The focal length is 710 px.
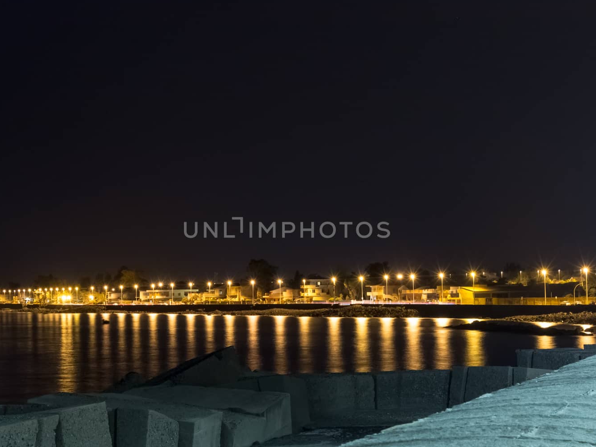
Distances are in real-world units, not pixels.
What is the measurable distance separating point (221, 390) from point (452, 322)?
236 ft

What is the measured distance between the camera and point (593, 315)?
204 ft

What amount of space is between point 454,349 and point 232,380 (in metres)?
32.3

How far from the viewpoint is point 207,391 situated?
9536mm

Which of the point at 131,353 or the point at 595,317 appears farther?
the point at 595,317

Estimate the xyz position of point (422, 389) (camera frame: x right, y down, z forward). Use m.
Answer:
(2.04, 2.71, 11.55)

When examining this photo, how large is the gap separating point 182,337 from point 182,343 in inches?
301

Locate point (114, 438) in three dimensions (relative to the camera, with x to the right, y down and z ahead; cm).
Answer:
(-180, 211, 690)

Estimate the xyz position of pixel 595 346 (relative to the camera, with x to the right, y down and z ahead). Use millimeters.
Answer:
(5007, 2077, 11979)

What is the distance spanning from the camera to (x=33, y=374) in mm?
32522

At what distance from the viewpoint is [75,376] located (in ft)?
101

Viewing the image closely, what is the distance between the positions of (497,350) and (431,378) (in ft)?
105

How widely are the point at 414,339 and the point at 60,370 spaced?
25.8 metres

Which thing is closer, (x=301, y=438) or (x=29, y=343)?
(x=301, y=438)

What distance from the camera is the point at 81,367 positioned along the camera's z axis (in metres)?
35.1

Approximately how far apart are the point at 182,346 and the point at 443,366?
20730 millimetres

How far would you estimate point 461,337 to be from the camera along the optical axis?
5315 centimetres

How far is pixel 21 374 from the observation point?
32698mm

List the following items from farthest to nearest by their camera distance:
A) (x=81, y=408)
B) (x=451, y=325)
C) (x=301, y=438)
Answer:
(x=451, y=325) > (x=301, y=438) > (x=81, y=408)

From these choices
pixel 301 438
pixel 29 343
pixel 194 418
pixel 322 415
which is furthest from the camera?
pixel 29 343

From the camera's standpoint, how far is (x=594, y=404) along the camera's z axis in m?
3.91

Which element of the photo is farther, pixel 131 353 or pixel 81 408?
pixel 131 353

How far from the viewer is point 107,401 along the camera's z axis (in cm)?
795
